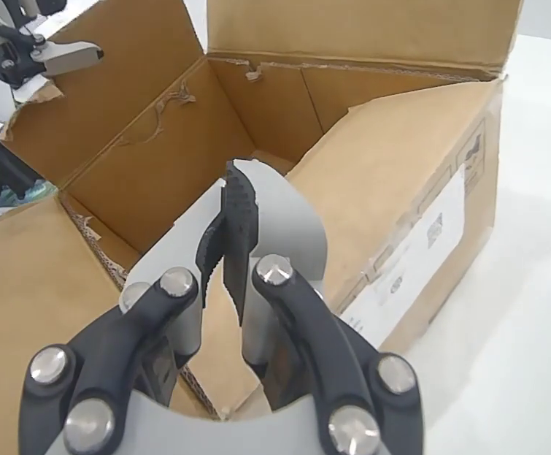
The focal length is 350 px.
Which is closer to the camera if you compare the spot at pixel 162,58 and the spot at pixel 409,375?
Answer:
The spot at pixel 409,375 is closer to the camera.
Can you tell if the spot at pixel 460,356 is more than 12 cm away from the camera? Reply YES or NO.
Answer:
YES.
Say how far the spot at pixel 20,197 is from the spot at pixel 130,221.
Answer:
It's about 188.6 cm.
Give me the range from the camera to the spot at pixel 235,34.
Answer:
Estimated at 35.3 cm.
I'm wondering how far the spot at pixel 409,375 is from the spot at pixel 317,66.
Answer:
I'd say 26.9 cm.
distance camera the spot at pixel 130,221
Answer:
39.7 cm.
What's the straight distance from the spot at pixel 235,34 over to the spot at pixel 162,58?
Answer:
It comes to 8.3 cm.
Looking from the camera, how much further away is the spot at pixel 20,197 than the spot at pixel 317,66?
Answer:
Approximately 149.9 cm.
